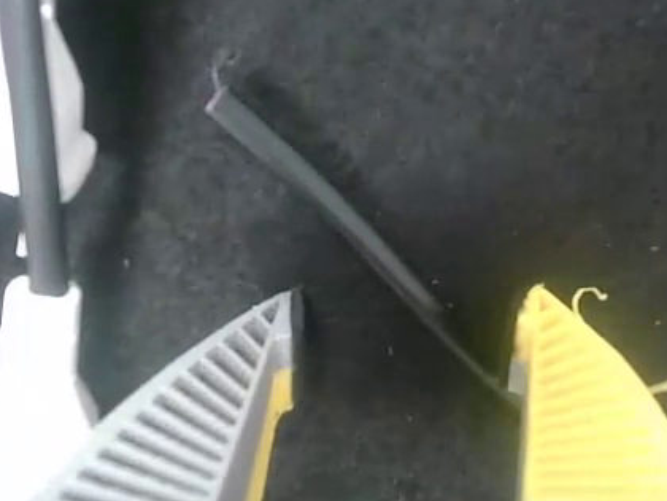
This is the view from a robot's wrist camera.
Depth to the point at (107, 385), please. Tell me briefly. Around 126 millimetres.
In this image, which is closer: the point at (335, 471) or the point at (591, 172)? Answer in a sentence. I'd say the point at (591, 172).
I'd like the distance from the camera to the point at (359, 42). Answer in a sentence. The depth is 103 millimetres.
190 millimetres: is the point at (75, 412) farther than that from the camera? No
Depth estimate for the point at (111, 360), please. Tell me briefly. 124 millimetres, roughly.
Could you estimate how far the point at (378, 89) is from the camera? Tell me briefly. Looks like 106 millimetres.
